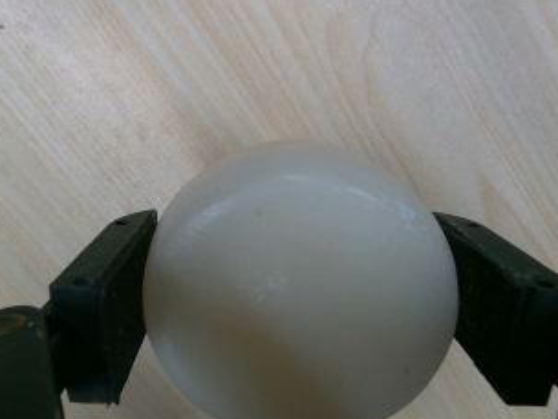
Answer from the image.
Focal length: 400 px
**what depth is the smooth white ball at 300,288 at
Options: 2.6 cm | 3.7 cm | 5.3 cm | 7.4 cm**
7.4 cm

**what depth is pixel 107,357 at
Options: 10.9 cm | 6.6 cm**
6.6 cm

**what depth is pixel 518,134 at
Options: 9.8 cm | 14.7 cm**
14.7 cm

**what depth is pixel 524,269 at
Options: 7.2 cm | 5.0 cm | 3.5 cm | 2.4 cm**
7.2 cm

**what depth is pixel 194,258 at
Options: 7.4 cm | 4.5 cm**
7.4 cm

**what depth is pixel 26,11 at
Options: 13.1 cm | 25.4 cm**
13.1 cm

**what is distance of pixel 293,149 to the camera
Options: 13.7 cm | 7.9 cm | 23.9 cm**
7.9 cm

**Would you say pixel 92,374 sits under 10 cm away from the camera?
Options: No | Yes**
Yes

